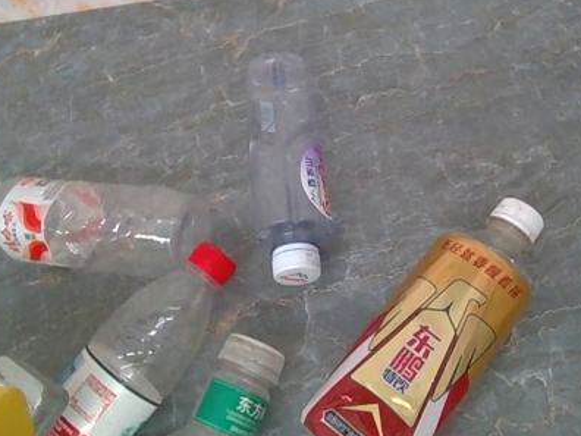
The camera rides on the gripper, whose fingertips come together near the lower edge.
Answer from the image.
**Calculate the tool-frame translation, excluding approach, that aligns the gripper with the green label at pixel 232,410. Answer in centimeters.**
4.8 centimeters left; 18.4 centimeters down

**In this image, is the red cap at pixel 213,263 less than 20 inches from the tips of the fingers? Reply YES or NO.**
YES

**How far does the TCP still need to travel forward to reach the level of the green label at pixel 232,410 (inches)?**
About 7.0 inches

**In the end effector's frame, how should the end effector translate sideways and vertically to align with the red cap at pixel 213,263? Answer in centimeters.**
6.9 centimeters left; 13.8 centimeters down

